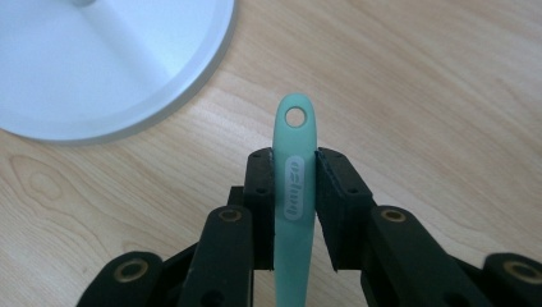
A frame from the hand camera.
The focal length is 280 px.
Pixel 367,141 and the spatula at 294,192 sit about 4 inches from each other.
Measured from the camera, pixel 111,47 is 7 inches away.
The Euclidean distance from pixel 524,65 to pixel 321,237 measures 7 inches.
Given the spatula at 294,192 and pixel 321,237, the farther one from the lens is pixel 321,237.
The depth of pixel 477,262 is 6 inches.
